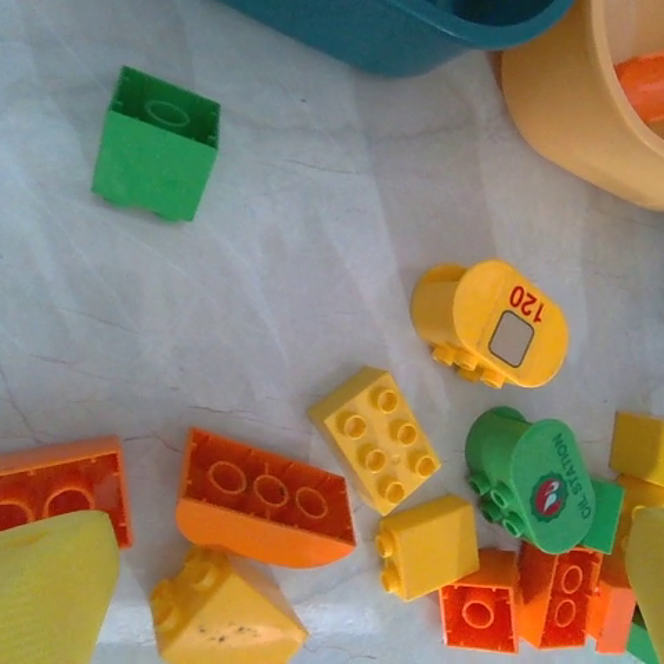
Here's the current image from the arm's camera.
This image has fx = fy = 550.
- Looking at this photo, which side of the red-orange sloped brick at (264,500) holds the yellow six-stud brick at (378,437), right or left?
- right
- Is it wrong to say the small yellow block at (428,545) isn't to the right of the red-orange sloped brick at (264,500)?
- yes
